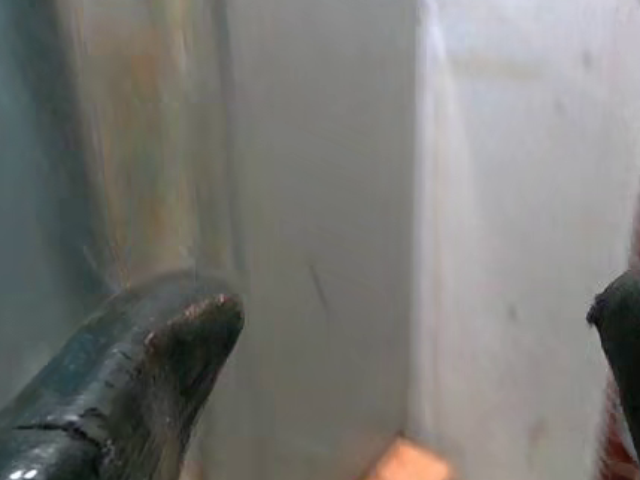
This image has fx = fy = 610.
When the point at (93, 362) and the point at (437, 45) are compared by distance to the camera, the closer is the point at (93, 362).
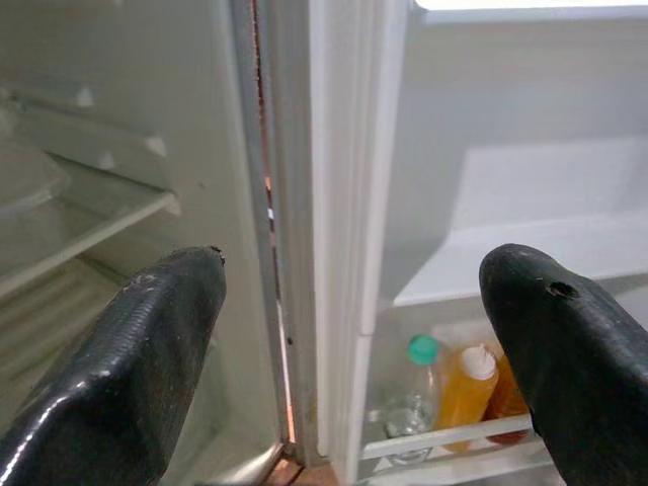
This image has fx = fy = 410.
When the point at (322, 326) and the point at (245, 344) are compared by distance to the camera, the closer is the point at (322, 326).
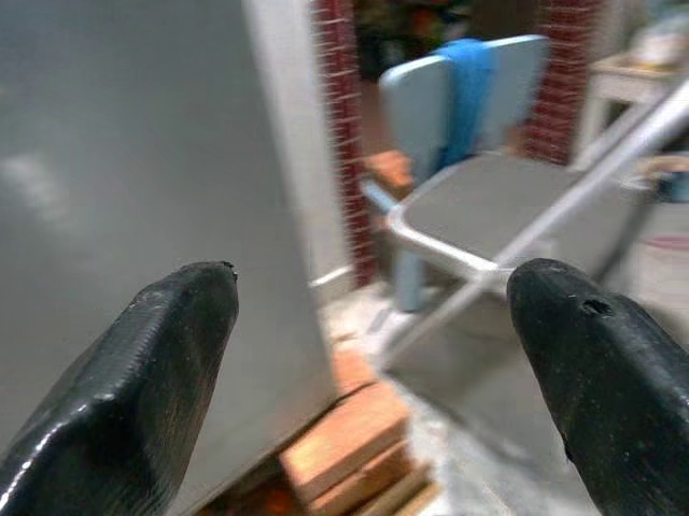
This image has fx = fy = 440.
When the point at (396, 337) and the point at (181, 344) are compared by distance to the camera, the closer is the point at (181, 344).
